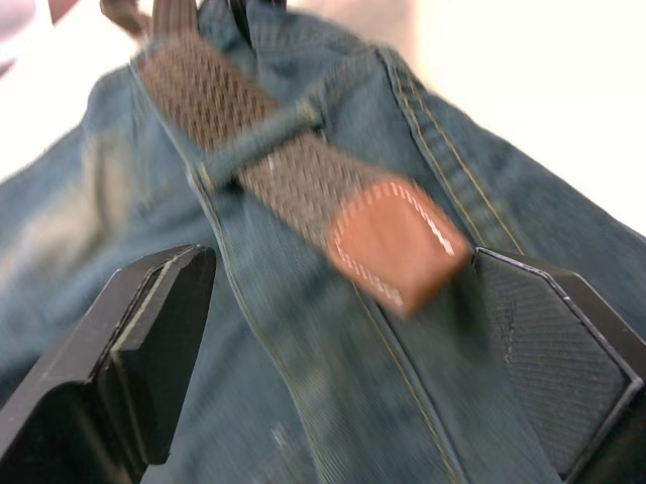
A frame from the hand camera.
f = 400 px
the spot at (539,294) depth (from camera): 7.4cm
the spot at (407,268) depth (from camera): 10.3cm
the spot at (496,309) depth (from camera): 9.1cm
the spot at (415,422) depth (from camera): 11.4cm
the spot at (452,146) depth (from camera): 13.7cm
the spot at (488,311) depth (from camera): 9.5cm
